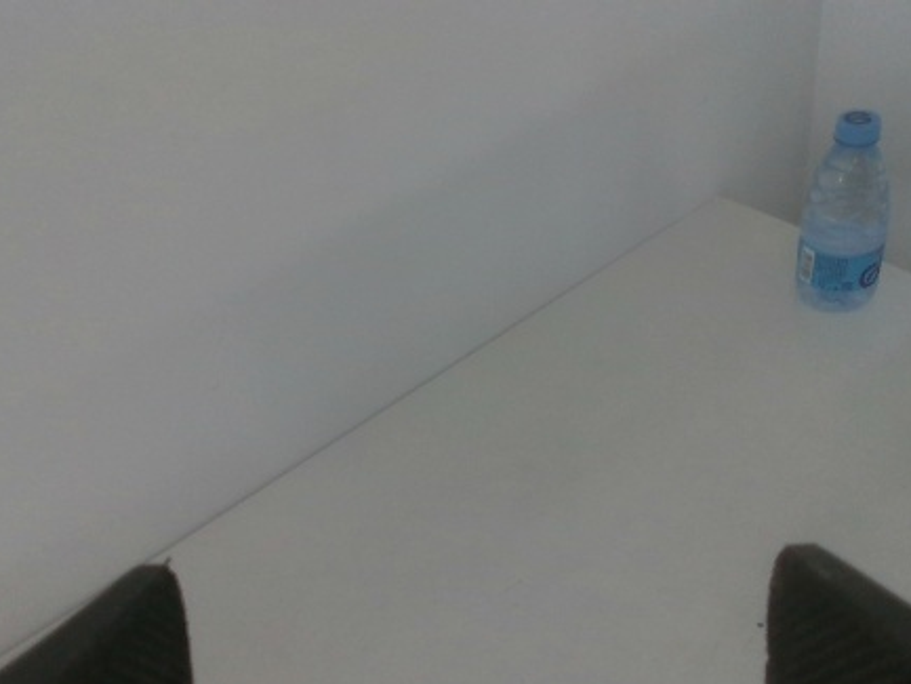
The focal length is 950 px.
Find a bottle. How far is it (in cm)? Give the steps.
Pixel: (842, 230)
Endpoints: (832, 311), (860, 111)
Apparent size = sqrt((860 - 832)^2 + (311 - 111)^2) = 202 px
Physical size ≈ 16.9 cm
Distance from the camera = focal length * physical size / apparent size = 950 * 16.9 / 202 = 79.5 cm
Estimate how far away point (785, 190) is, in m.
1.020
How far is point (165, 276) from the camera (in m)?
0.621
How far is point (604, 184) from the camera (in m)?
0.845
